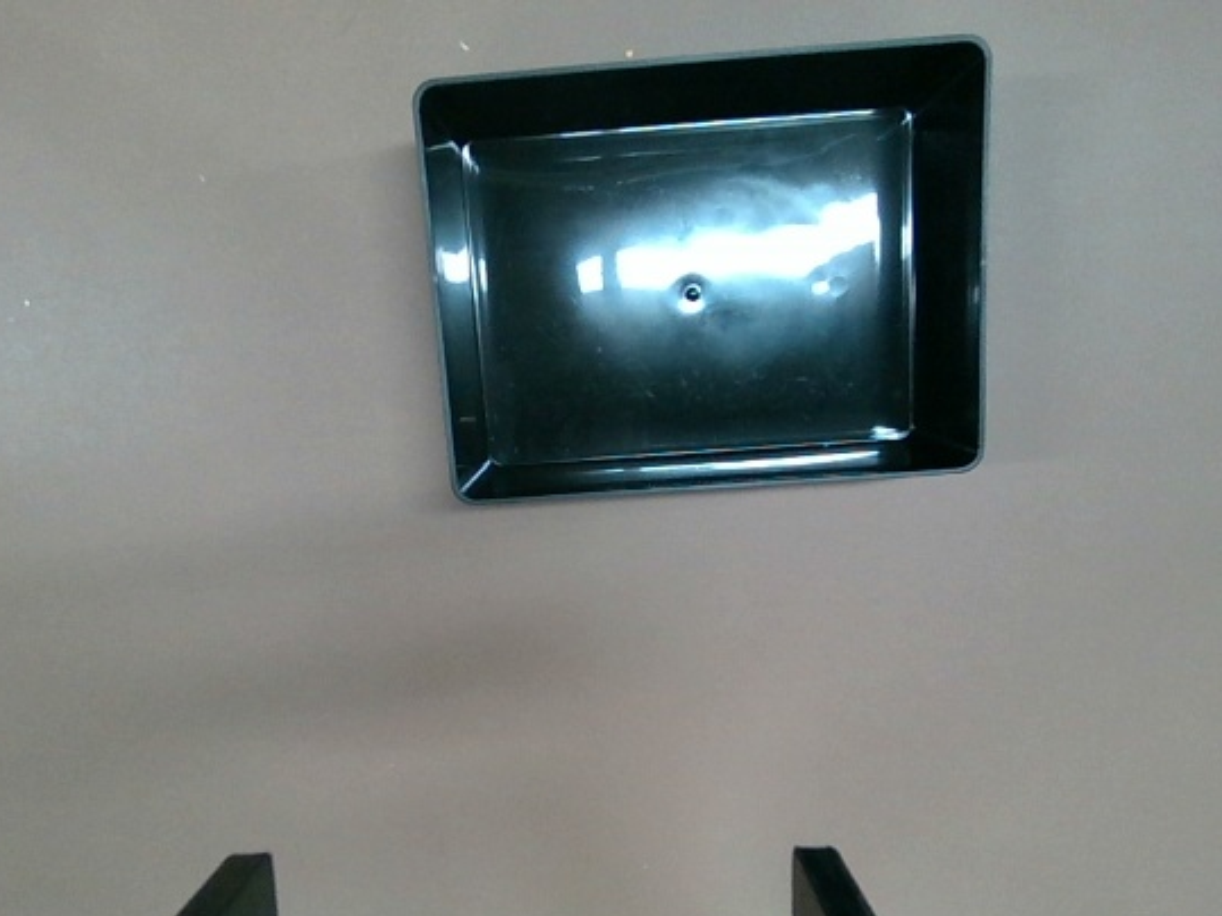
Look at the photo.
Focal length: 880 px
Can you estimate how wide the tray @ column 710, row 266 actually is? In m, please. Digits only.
0.343
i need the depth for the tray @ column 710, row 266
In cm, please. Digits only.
60.0
